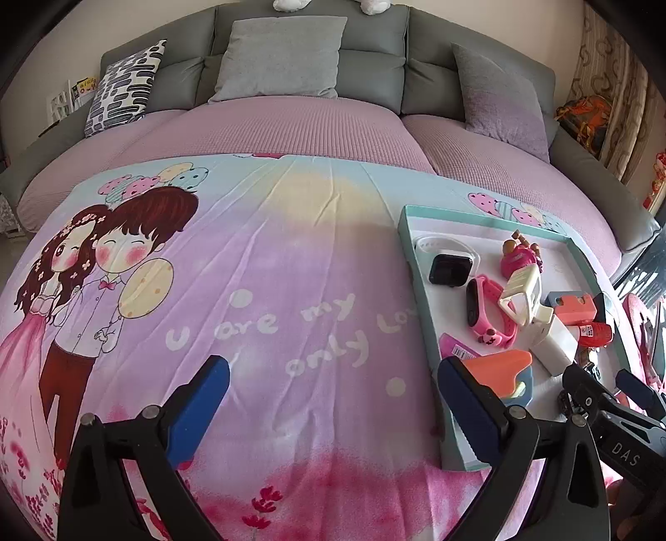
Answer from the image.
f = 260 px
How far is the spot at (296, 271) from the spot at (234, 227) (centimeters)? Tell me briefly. 8.4 centimeters or so.
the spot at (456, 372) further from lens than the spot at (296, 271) No
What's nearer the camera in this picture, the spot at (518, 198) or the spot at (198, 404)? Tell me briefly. The nearer one is the spot at (198, 404).
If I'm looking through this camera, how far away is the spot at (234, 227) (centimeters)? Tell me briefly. Looks like 23.6 centimeters.
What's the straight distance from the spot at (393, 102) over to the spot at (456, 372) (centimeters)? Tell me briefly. ~95.0 centimeters
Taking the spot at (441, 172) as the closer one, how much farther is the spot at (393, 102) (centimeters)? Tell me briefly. The spot at (393, 102) sits 27.8 centimeters further back.
